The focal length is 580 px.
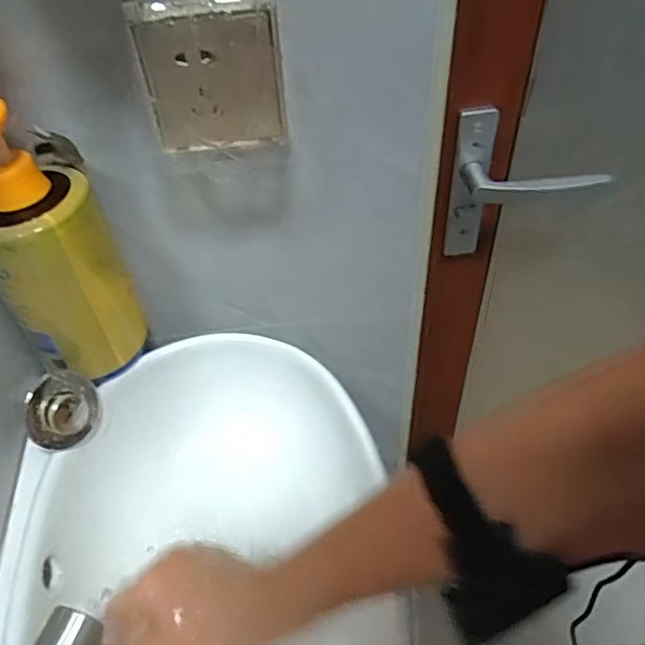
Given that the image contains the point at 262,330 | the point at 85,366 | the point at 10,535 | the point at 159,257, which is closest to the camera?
the point at 10,535

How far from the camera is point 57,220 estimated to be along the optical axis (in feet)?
1.261

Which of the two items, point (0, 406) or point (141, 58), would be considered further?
point (0, 406)

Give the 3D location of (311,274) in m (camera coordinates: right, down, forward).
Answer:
(-0.012, -0.046, 0.555)

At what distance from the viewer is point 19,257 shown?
0.382m

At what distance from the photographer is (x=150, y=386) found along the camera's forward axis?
50.0 centimetres

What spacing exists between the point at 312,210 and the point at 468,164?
19.9cm

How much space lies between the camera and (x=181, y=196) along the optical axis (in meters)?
0.465

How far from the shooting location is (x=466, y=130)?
0.565 meters

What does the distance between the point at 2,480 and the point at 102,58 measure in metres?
0.308

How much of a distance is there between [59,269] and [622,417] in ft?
1.165

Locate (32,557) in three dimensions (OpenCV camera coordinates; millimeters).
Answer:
(-203, 163, 406)

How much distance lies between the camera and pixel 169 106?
0.394m

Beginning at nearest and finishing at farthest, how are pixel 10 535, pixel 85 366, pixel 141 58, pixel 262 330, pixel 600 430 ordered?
1. pixel 600 430
2. pixel 141 58
3. pixel 10 535
4. pixel 85 366
5. pixel 262 330

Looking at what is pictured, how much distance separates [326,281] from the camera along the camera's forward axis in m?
0.565

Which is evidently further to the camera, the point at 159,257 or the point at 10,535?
the point at 159,257

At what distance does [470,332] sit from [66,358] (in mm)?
509

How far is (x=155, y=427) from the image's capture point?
1.661 feet

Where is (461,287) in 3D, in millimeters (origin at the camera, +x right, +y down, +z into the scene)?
(170, -45, 731)

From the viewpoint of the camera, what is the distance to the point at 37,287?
40.3 cm

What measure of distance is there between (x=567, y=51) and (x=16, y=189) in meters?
0.583

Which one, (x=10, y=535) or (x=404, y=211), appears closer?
(x=10, y=535)

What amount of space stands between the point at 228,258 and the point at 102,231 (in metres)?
0.127
